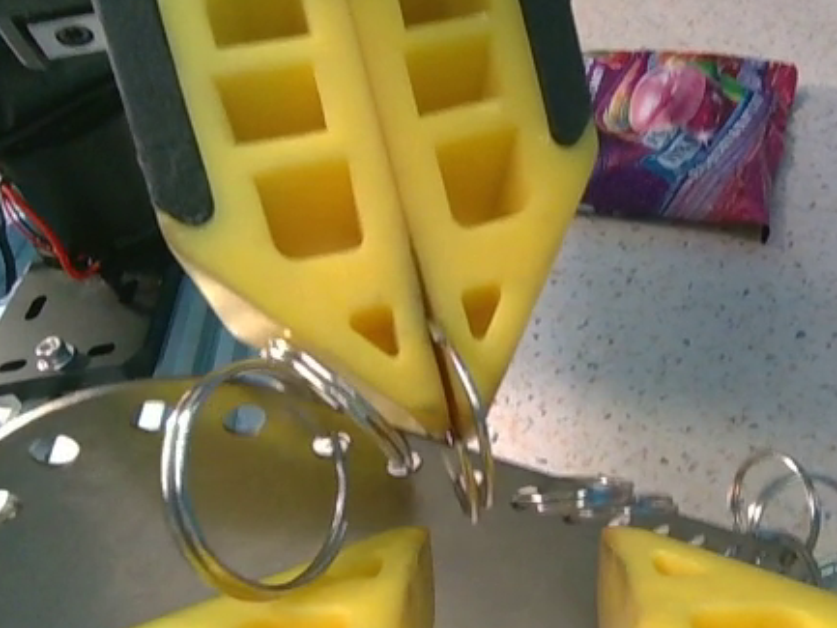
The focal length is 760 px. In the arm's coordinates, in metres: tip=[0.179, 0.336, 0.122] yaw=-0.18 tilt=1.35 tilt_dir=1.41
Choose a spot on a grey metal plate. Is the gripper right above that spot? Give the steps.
Grey metal plate: pixel (76, 482)
Where the gripper would land: below the image
Gap right in the image ≈ -0.049 m
Gap up in the image ≈ 0.003 m
Image right, in the arm's axes = (cos(yaw), sin(yaw)) = (cos(-0.18), sin(-0.18)) = (0.984, -0.179)
Image up, in the arm's axes = (-sin(yaw), cos(yaw)) = (0.179, 0.984)
Move = gap right × image right + gap up × image up = -0.049 × (0.984, -0.179) + 0.003 × (0.179, 0.984) = (-0.048, 0.012) m
Target = tip + move = (0.179, 0.336) + (-0.048, 0.012) = (0.131, 0.348) m
Length of the move = √((-0.048)² + 0.012²) = 0.049 m
Lined up (within 0.02 m)? 0.049 ≥ 0.02, so no
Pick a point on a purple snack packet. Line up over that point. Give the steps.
Purple snack packet: pixel (685, 134)
Where the gripper would land: below the image
Gap right in the image ≈ 0.070 m
Gap up in the image ≈ 0.248 m
Image right, in the arm's axes = (cos(yaw), sin(yaw)) = (cos(-0.18), sin(-0.18)) = (0.984, -0.179)
Image up, in the arm's axes = (-sin(yaw), cos(yaw)) = (0.179, 0.984)
Move = gap right × image right + gap up × image up = 0.070 × (0.984, -0.179) + 0.248 × (0.179, 0.984) = (0.113, 0.232) m
Target = tip + move = (0.179, 0.336) + (0.113, 0.232) = (0.292, 0.568) m
Length of the move = √(0.113² + 0.232²) = 0.258 m
Lined up already (within 0.02 m)? 0.258 ≥ 0.02, so no
